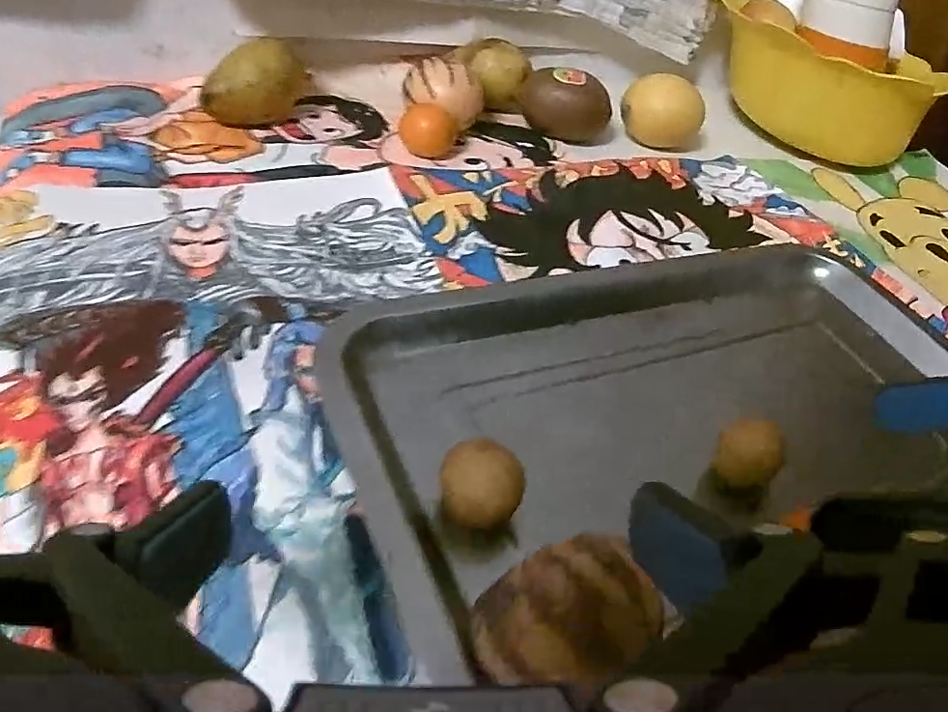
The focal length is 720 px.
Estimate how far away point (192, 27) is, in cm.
46.0
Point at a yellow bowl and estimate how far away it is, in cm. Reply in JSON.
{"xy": [828, 107], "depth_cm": 46.6}
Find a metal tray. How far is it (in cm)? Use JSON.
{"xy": [608, 378], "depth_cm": 29.0}
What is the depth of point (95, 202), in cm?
34.4
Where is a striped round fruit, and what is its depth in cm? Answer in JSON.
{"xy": [436, 81], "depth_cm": 43.8}
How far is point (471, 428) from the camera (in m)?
0.261
